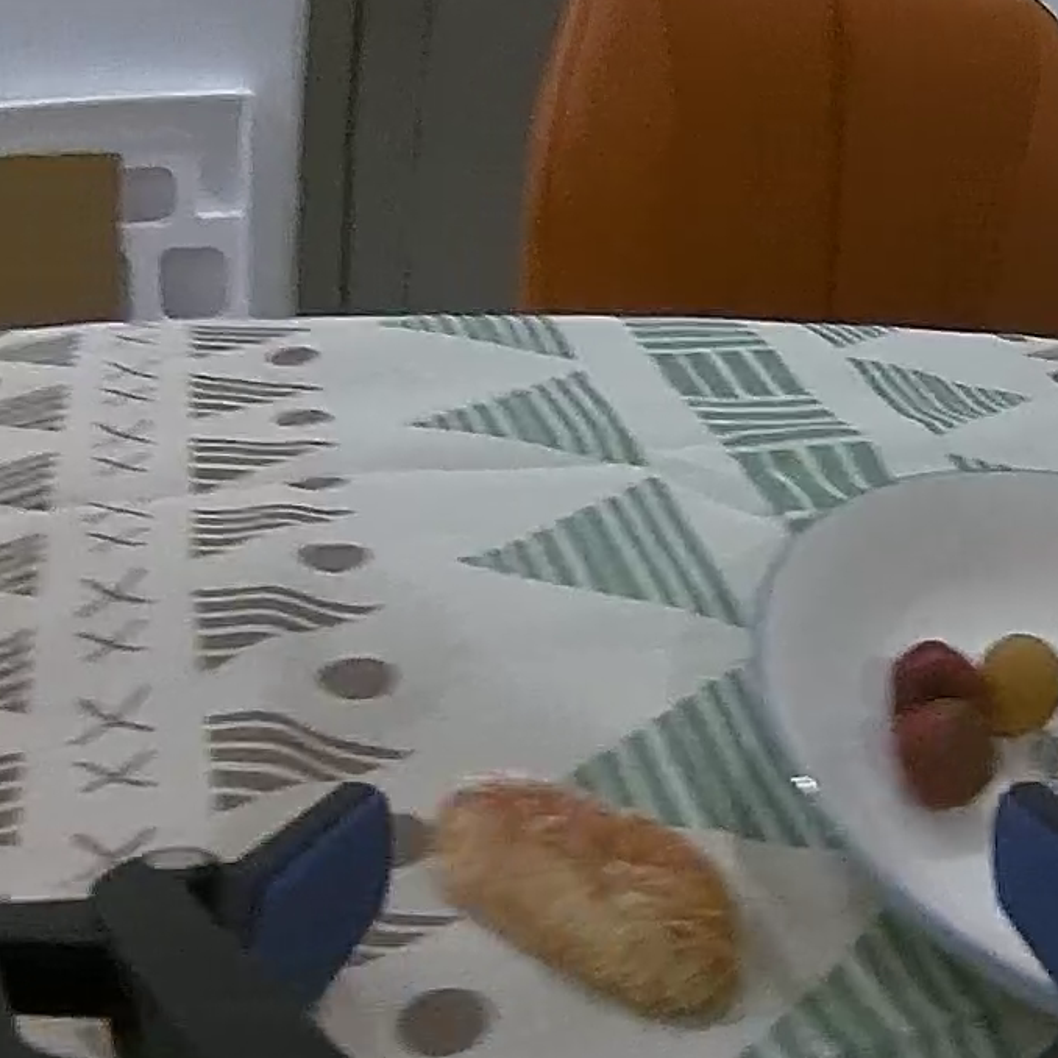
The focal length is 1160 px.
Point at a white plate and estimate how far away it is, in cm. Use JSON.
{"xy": [965, 557], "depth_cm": 33.0}
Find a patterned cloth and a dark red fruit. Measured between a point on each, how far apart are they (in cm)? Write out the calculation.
Patterned cloth: pixel (28, 606), depth ~ 27.6 cm
Dark red fruit: pixel (947, 748), depth ~ 26.2 cm
Offset across the image ~ 24.0 cm
Depth offset = 27.6 - 26.2 = 1.4 cm
Distance = sqrt(offset across the image**2 + depth offset**2) = sqrt(24.0**2 + 1.4**2) = 24.0 cm
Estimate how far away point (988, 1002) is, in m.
0.23
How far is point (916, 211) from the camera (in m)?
0.78
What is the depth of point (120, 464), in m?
0.34
